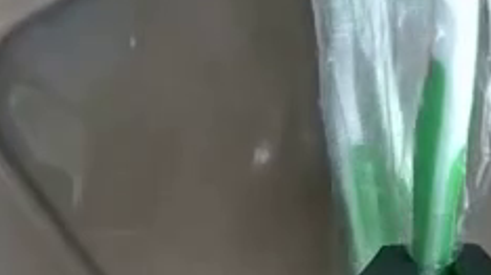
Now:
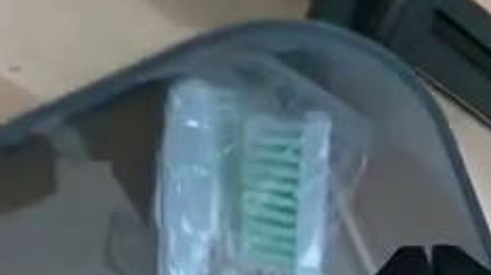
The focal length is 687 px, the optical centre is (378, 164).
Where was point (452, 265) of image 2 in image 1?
on the gripper
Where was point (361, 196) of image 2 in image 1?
out of view
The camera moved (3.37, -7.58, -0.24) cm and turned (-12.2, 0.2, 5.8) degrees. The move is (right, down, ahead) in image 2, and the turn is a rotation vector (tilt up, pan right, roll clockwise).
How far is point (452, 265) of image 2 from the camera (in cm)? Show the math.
Match in image 1: it moves with the camera, so can't triangulate
Depth by eye: about 9.7 cm
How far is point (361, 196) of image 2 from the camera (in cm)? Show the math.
Match in image 1: out of view, so can't triangulate
Depth by eye: about 17.4 cm
